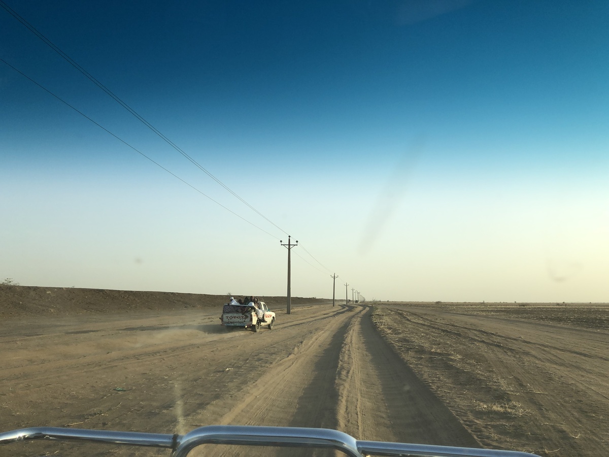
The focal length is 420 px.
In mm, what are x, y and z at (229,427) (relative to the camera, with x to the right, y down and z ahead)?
(-371, 984, 2100)

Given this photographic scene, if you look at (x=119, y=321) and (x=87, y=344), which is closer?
(x=87, y=344)

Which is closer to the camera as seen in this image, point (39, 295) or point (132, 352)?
point (132, 352)

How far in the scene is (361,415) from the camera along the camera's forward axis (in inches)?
317

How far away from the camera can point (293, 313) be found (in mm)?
58438

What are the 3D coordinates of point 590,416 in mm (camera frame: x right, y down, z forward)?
(5395, 3531, 7980)

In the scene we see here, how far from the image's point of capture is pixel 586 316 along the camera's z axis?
57188 millimetres

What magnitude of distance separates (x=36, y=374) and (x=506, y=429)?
11416mm

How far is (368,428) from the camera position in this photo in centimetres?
723

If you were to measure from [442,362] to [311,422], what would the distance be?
8.21 metres

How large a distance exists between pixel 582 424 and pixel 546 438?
50.1 inches

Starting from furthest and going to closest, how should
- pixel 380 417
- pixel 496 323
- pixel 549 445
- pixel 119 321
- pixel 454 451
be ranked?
pixel 496 323
pixel 119 321
pixel 380 417
pixel 549 445
pixel 454 451

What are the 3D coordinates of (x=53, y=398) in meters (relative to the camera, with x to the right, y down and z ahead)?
(-5.34, 3.60, 8.99)

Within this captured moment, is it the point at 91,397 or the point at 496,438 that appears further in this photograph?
the point at 91,397

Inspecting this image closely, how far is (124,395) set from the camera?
9266 mm

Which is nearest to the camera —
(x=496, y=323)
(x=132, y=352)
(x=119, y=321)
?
(x=132, y=352)

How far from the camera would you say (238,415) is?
25.3 ft

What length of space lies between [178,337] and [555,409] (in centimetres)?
1776

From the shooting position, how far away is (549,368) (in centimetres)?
1303

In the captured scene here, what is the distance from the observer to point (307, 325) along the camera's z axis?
33.3 m

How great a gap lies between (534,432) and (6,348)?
56.1 feet

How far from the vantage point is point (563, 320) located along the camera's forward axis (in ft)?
152

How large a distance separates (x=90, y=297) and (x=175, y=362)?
40.2 metres
